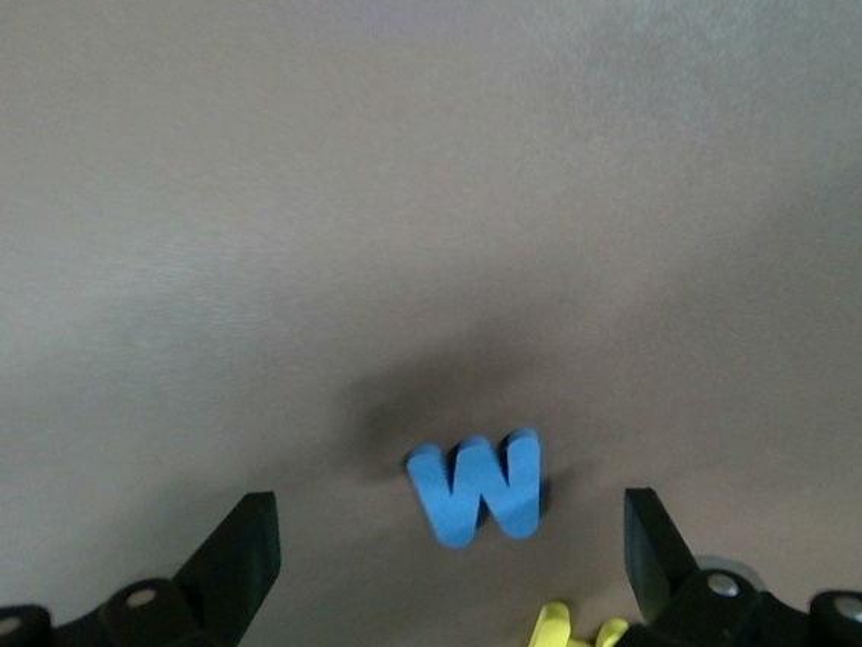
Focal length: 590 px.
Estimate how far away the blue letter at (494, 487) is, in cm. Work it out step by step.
Physical size ≈ 3.6 cm
Edge pixels: (421, 499), (540, 481)
Size in the image = √((540 - 421)² + (499 - 481)²) = 120 px
Distance from the camera = focal length · physical size / size in the image = 590 · 3.6 / 120 = 17.7 cm
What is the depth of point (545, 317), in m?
0.17
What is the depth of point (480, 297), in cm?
17.3
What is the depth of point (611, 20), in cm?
15.9
